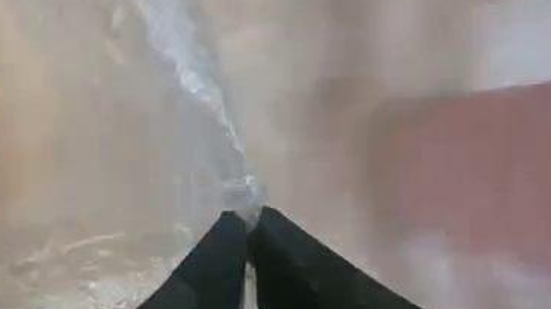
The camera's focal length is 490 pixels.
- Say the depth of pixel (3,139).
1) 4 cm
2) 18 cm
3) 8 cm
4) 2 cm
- 2)
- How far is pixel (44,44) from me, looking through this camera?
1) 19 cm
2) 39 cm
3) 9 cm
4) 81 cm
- 1)
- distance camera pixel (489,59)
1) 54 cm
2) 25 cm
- 2)
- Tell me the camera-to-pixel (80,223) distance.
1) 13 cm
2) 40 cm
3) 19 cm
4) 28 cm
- 3)
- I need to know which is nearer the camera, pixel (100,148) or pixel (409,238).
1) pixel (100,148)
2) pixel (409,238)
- 1)
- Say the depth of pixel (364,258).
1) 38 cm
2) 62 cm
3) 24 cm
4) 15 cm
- 3)
